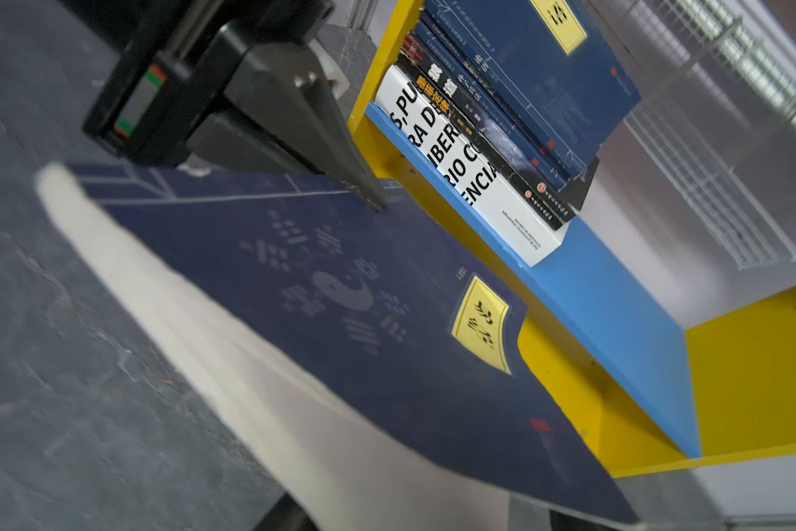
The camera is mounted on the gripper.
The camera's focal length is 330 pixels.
Which vertical rule-of-thirds line is the blue board @ 582,282 nearer to: right or left? -> Right.
If the top navy book @ 529,37 had to be moved to sit on the centre marker, should it go right or left? -> Left.
Using clock directions with 12 straight ahead, is the yellow label @ 559,23 nearer 9 o'clock or 3 o'clock for someone in front of the camera facing it? -> 9 o'clock.
